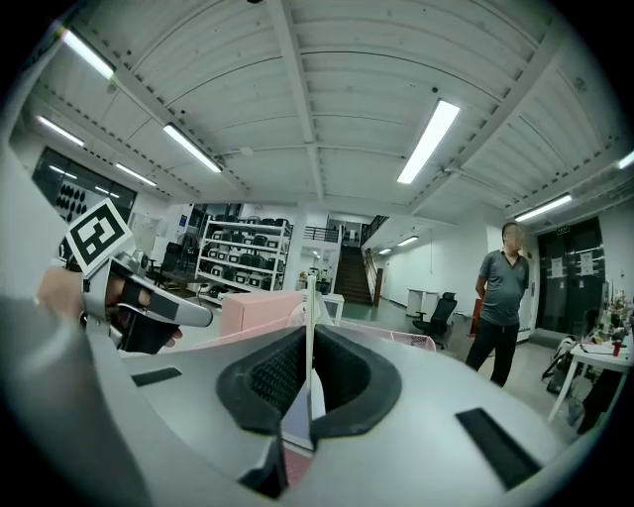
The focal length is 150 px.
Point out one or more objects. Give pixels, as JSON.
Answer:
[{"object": "notebook", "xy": [309, 318]}]

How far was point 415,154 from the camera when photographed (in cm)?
122.4

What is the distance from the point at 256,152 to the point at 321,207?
5.652 ft

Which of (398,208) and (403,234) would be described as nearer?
(398,208)

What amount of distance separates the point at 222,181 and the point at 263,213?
225.7 cm

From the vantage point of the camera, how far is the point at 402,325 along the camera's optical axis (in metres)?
2.90

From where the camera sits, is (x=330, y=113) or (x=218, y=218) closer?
(x=330, y=113)

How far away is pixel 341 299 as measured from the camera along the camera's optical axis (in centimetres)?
237.5

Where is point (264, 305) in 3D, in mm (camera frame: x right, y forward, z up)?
(-98, 273, -106)

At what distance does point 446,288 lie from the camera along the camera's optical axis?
2.70 meters

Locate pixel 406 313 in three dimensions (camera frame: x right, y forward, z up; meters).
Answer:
(2.404, 3.421, -1.643)

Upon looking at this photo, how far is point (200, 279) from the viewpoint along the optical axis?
269.4cm

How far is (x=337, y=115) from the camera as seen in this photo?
1.35 metres

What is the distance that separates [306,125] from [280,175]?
4.889 ft

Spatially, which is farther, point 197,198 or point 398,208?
point 197,198

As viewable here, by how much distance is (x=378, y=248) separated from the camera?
5.00 meters

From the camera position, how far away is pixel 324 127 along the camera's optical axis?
5.069ft

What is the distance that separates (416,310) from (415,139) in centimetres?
373.4
